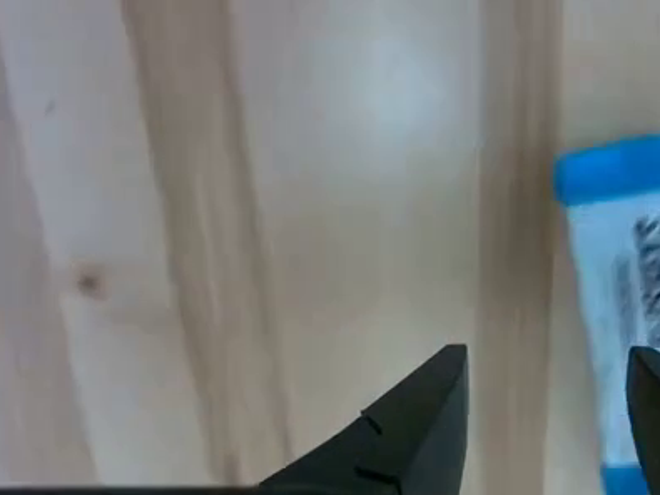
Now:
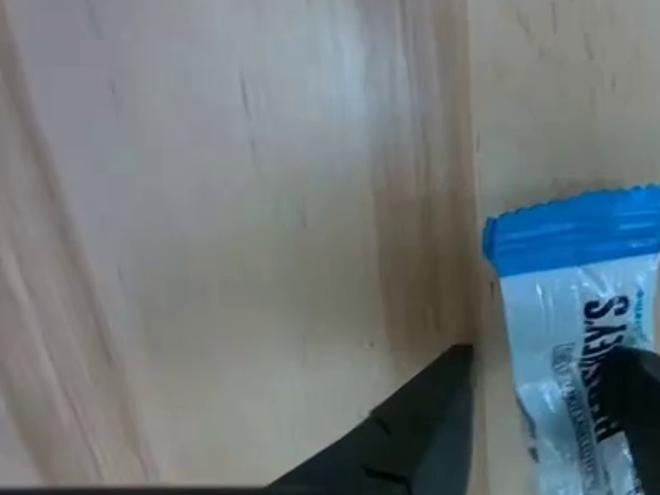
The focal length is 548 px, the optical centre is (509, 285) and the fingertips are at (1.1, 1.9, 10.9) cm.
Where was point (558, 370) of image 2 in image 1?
[614, 281]
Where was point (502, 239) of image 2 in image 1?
[569, 177]
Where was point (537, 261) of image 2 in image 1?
[597, 193]
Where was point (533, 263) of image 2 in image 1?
[594, 195]
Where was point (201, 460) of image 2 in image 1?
[318, 388]
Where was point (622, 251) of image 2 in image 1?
out of view
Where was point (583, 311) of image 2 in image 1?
[635, 232]
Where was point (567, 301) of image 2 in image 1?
[621, 227]
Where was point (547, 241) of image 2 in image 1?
[605, 177]
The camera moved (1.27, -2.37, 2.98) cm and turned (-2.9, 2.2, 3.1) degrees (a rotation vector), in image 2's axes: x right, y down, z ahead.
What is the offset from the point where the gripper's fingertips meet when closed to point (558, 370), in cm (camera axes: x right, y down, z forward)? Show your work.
In image 1: (614, 281)
Lens distortion: small
Corrected for the turn = (614, 281) rotated by (2.9, -2.2, -3.1) degrees = (591, 248)
Shift in y = 248 - 370 = -122 px
Pixels from centre = 248 - 285 = -37 px
Depth = (focal length * move down - pixels from centre * move ahead) / shift = (548 * (-2.37) - (-37) * 2.98) / (-122) = (-1298.76 - (-110.26)) / (-122) = -1188.5 / (-122) = 9.7 cm
Right of the camera = (x - centre x) * depth / focal length = (558 - 509) * 9.7 / 548 = 0.9 cm
Down from the camera = (y - centre y) * depth / focal length = (370 - 285) * 9.7 / 548 = 1.5 cm
Offset = (right, down, depth) - fingertips = (0.9, 1.5, 9.7) - (1.1, 1.9, 10.9) = (-0.2, -0.4, -1.2) cm
Is that point where the fingertips would close? yes
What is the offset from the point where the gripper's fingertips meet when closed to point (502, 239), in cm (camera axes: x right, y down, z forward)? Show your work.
In image 1: (569, 177)
Lens distortion: small
Corrected for the turn = (569, 177) rotated by (2.9, -2.2, -3.1) degrees = (542, 146)
Shift in y = 146 - 239 = -93 px
Pixels from centre = 146 - 285 = -139 px
Depth = (focal length * move down - pixels from centre * move ahead) / shift = (548 * (-2.37) - (-139) * 2.98) / (-93) = (-1298.76 - (-414.22)) / (-93) = -884.54 / (-93) = 9.5 cm
Right of the camera = (x - centre x) * depth / focal length = (502 - 509) * 9.5 / 548 = -0.1 cm
Down from the camera = (y - centre y) * depth / focal length = (239 - 285) * 9.5 / 548 = -0.8 cm
Offset = (right, down, depth) - fingertips = (-0.1, -0.8, 9.5) - (1.1, 1.9, 10.9) = (-1.2, -2.7, -1.4) cm
Is that point where the fingertips would close? no
